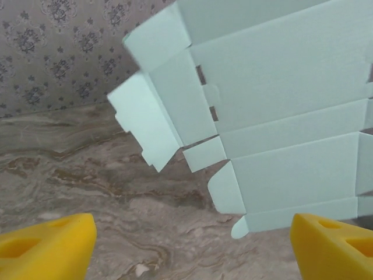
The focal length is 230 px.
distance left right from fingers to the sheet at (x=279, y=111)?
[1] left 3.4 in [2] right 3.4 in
[2] right 3.4 in
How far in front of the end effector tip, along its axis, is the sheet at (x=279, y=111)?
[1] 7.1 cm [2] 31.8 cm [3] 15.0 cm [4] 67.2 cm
[3] 15.0 cm
